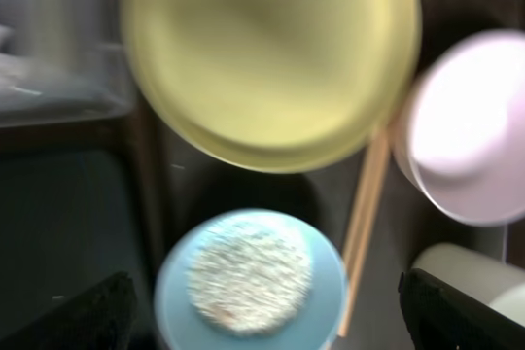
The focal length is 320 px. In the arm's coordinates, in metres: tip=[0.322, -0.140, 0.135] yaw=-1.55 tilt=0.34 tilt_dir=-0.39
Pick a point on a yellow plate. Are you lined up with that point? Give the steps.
Yellow plate: pixel (273, 76)
Going straight down, the gripper lands at: (238, 193)
Offset right in the picture ~ 0.025 m
Offset up in the picture ~ 0.084 m
Picture right, in the arm's axes = (cos(yaw), sin(yaw)) = (cos(-1.55), sin(-1.55)) = (0.021, -1.000)
Picture up, in the arm's axes = (-sin(yaw), cos(yaw)) = (1.000, 0.021)
Move = offset right * picture right + offset up * picture up = 0.025 * (0.021, -1.000) + 0.084 * (1.000, 0.021) = (0.085, -0.023) m
Target = tip + move = (0.322, -0.140) + (0.085, -0.023) = (0.407, -0.163) m
Distance to move = sqrt(0.085**2 + (-0.023)**2) = 0.088 m
Lined up (within 0.02 m)? 0.088 >= 0.02, so no
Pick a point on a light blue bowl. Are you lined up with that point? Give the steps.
Light blue bowl: pixel (309, 331)
Going straight down, the gripper lands at: (238, 193)
Offset right in the picture ~ 0.050 m
Offset up in the picture ~ -0.100 m
Picture right, in the arm's axes = (cos(yaw), sin(yaw)) = (cos(-1.55), sin(-1.55)) = (0.021, -1.000)
Picture up, in the arm's axes = (-sin(yaw), cos(yaw)) = (1.000, 0.021)
Move = offset right * picture right + offset up * picture up = 0.050 * (0.021, -1.000) + (-0.100) * (1.000, 0.021) = (-0.099, -0.052) m
Target = tip + move = (0.322, -0.140) + (-0.099, -0.052) = (0.223, -0.192) m
Distance to move = sqrt((-0.099)**2 + (-0.052)**2) = 0.112 m
Lined up (within 0.02 m)? 0.112 >= 0.02, so no
